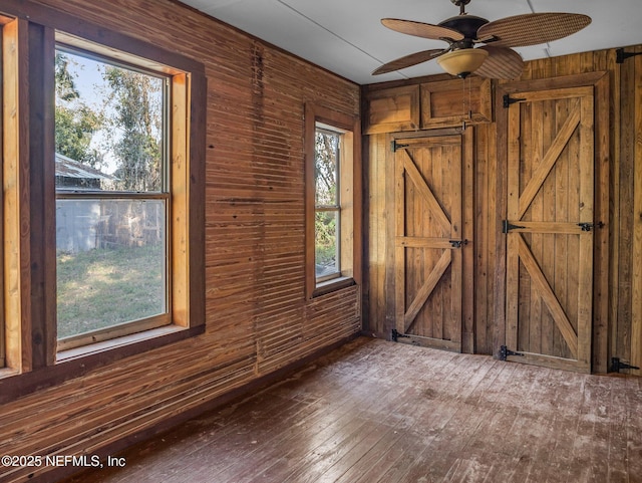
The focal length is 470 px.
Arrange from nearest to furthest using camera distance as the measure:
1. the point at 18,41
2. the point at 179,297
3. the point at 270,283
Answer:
the point at 18,41
the point at 179,297
the point at 270,283

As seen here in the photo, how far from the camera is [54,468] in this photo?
2422 millimetres

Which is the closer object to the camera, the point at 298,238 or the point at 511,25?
the point at 511,25

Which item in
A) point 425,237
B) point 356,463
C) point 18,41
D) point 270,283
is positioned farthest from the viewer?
point 425,237

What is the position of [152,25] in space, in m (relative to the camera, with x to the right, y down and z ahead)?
(-1.03, -1.33, 2.91)

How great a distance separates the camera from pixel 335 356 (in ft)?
15.2

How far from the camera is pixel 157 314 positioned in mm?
3152

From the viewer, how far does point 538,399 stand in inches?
141

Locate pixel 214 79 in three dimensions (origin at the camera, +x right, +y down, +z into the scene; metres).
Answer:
(-0.76, -1.14, 3.35)

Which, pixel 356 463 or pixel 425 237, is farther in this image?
pixel 425 237

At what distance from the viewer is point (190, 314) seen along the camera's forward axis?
10.4ft

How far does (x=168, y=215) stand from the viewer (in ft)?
10.5

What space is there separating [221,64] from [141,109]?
731mm

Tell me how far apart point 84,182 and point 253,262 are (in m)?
1.43

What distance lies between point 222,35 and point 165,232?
1483mm

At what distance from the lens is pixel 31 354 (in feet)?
7.57

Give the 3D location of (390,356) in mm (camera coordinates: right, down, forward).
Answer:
(684, 1131, 4641)

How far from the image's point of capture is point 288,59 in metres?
4.11

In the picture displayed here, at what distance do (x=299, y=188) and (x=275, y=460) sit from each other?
2.38 meters

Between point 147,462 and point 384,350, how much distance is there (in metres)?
2.74

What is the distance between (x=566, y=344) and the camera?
4293 millimetres

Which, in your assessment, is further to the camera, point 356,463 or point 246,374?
point 246,374

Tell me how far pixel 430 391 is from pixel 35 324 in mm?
2786
